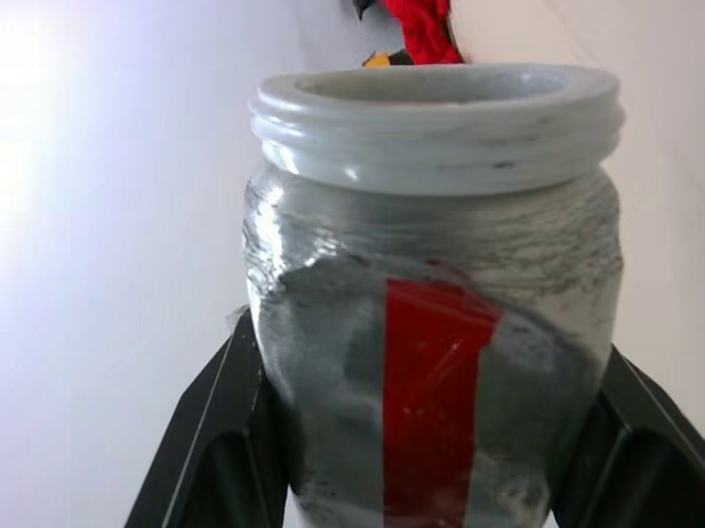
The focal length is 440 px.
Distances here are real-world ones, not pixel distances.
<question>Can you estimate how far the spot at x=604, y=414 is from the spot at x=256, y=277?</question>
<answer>5.3 centimetres</answer>
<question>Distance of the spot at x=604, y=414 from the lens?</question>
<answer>6.0 centimetres</answer>
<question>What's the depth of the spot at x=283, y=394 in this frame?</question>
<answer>6.2 centimetres</answer>
